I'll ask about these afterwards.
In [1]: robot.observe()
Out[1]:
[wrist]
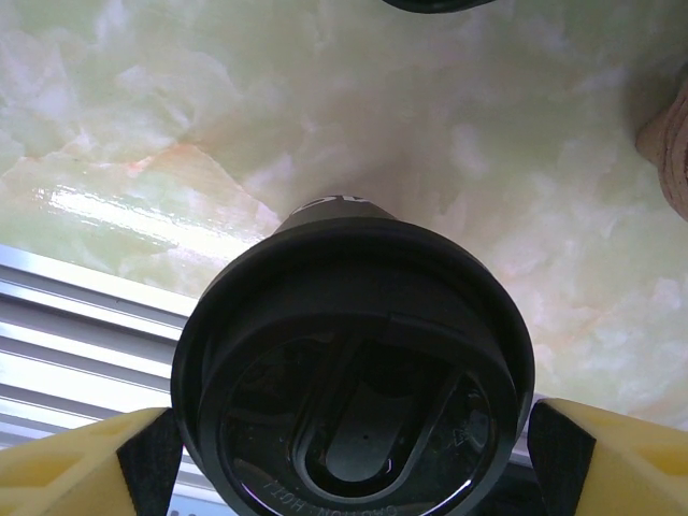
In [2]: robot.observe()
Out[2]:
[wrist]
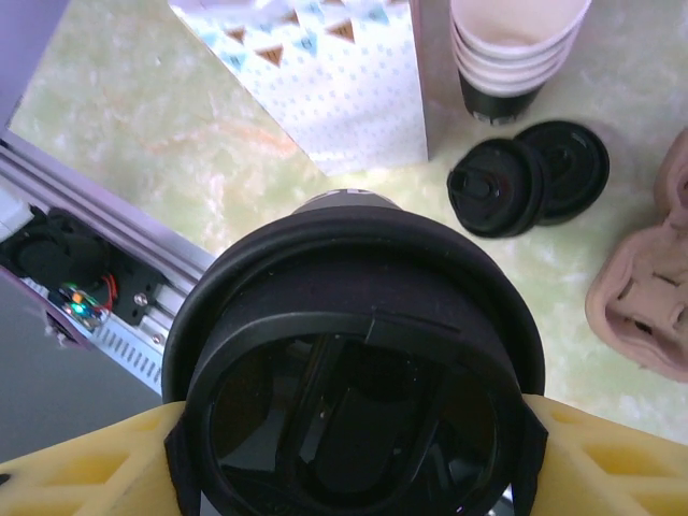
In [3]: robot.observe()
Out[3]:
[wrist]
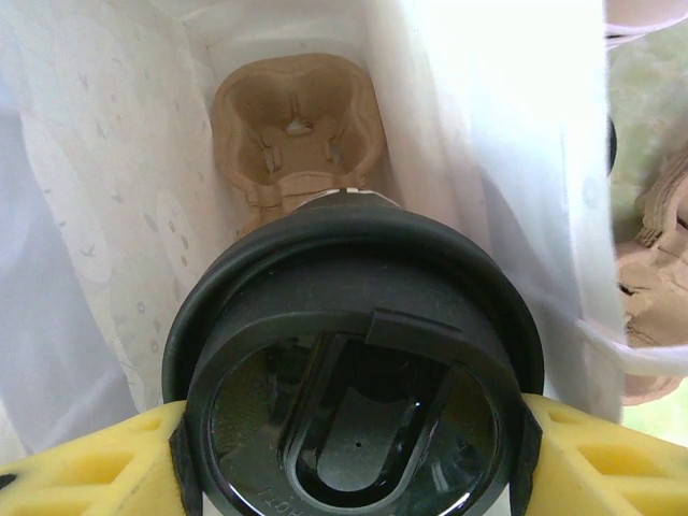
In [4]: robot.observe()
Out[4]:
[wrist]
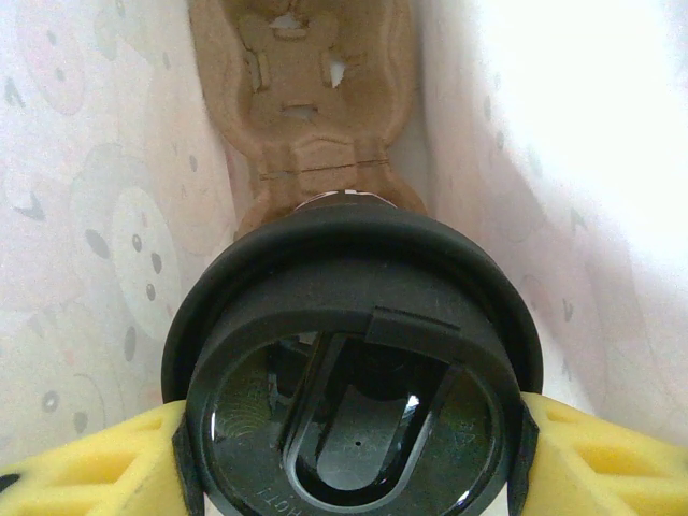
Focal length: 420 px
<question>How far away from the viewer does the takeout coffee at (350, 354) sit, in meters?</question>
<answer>0.077</answer>
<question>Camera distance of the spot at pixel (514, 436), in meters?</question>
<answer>0.085</answer>
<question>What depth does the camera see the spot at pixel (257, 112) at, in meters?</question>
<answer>0.191</answer>
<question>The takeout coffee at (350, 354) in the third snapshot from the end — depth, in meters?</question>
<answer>0.082</answer>
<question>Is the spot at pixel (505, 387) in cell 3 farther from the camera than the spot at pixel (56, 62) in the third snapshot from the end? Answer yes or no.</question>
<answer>No.</answer>
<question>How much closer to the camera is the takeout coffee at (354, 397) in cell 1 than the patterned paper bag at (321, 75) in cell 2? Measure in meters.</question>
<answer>0.175</answer>
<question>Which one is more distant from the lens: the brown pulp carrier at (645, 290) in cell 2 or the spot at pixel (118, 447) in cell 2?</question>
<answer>brown pulp carrier at (645, 290) in cell 2</answer>
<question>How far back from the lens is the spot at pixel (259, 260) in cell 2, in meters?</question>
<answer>0.091</answer>
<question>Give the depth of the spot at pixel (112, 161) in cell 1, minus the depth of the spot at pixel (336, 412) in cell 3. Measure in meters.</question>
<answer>0.105</answer>
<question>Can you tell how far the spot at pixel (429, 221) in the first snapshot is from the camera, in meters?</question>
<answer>0.202</answer>
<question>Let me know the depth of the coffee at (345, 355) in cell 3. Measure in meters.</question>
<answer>0.078</answer>
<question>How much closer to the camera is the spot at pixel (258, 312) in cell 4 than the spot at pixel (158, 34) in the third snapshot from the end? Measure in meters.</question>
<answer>0.460</answer>
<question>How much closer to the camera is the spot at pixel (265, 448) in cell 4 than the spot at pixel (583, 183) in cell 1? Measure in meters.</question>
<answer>0.116</answer>
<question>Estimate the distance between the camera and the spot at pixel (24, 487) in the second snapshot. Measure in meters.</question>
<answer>0.061</answer>
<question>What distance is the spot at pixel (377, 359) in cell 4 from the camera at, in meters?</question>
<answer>0.078</answer>
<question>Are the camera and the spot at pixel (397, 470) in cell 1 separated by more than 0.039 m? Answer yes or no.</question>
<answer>Yes.</answer>
